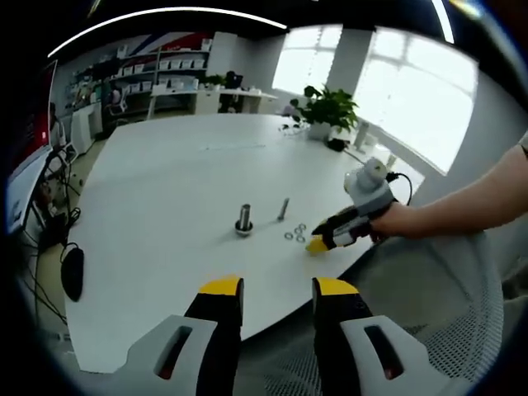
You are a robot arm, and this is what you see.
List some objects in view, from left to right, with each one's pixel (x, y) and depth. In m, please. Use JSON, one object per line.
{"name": "white desk", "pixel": [171, 207], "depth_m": 0.348}
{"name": "white storage bin", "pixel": [197, 63], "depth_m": 3.488}
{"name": "white desk", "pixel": [205, 101], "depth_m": 2.451}
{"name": "green potted plant", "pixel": [325, 110], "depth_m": 0.889}

